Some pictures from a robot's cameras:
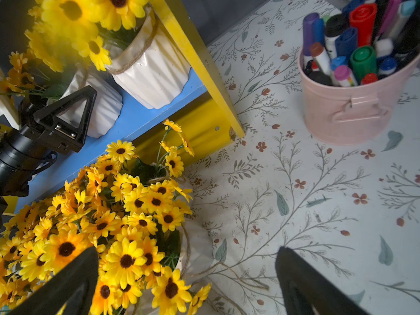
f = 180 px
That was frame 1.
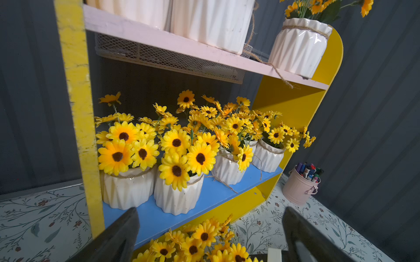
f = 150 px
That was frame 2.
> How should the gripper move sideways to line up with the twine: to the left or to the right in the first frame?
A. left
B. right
A.
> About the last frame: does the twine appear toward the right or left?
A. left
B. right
B.
